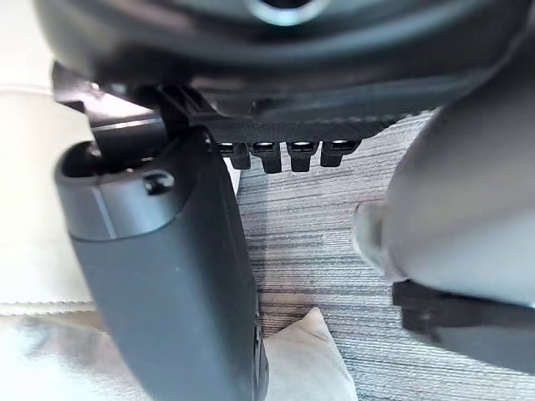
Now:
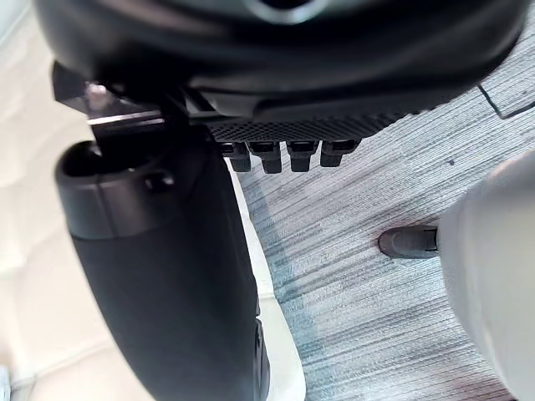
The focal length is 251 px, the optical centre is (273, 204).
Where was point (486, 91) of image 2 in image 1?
out of view
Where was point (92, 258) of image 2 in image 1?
on the gripper
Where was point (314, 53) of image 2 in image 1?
on the gripper
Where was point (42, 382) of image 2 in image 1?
out of view
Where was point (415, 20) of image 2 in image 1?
on the gripper
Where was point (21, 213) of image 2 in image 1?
out of view
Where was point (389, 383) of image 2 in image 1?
out of view
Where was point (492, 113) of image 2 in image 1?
out of view
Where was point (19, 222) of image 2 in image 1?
out of view
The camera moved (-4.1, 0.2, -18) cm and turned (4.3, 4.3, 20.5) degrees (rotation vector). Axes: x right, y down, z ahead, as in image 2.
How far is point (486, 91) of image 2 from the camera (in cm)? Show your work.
Same point in image 1: out of view, so can't triangulate
Depth ≈ 54.4 cm
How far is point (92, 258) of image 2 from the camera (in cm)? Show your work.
Same point in image 1: it moves with the camera, so can't triangulate
Depth ≈ 4.3 cm
